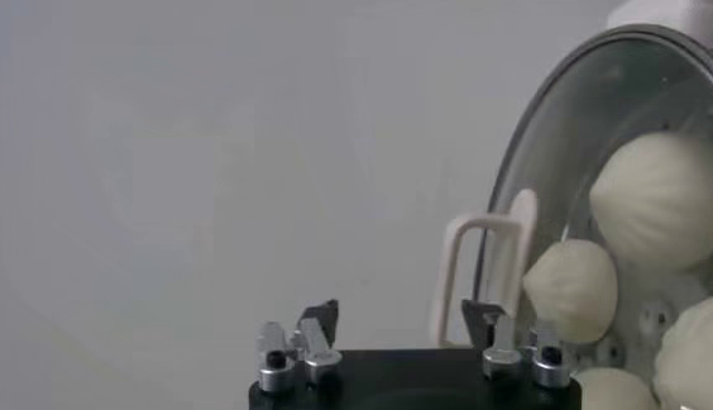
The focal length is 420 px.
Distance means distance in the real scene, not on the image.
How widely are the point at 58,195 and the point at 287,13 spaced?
14.80 inches

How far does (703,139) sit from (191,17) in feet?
1.821

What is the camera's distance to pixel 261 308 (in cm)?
54.5

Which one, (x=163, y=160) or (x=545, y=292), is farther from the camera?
(x=163, y=160)

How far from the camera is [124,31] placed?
21.50 inches

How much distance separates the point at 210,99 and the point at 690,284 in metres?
0.526

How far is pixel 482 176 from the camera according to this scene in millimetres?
537

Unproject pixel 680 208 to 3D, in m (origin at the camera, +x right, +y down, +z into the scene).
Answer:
(0.167, 0.002, 0.203)

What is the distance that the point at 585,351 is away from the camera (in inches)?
11.66

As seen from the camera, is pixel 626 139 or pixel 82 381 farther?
pixel 82 381

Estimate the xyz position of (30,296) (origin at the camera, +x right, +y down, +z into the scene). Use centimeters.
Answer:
(-42.3, 12.0, 55.8)

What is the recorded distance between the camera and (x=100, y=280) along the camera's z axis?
555mm

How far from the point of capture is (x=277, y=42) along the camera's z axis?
537 mm

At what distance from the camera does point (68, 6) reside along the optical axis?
1.797 ft

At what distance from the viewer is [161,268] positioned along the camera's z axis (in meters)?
0.551

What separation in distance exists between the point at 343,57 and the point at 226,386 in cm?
45.5

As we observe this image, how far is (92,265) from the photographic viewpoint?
1.818ft

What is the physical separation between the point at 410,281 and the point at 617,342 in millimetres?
292

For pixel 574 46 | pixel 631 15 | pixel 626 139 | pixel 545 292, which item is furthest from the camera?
pixel 574 46

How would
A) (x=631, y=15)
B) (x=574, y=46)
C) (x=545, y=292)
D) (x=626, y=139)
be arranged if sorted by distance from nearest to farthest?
(x=631, y=15) < (x=626, y=139) < (x=545, y=292) < (x=574, y=46)

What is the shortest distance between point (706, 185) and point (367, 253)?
387mm

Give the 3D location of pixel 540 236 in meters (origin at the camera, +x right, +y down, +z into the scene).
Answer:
(0.151, 0.025, 0.332)

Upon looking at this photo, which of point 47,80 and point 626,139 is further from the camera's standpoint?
point 47,80
